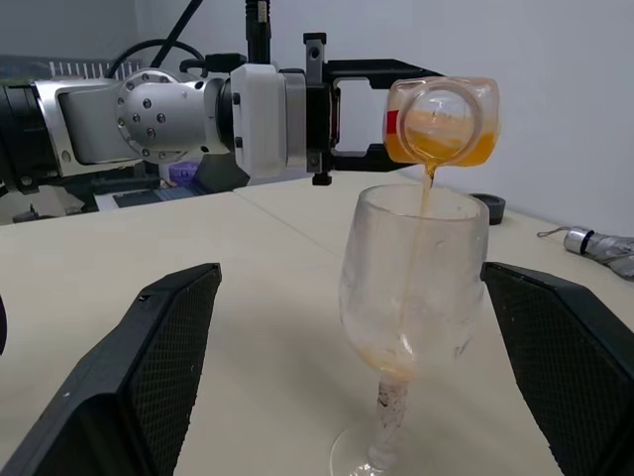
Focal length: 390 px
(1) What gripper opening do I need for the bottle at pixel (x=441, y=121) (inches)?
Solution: 2.2
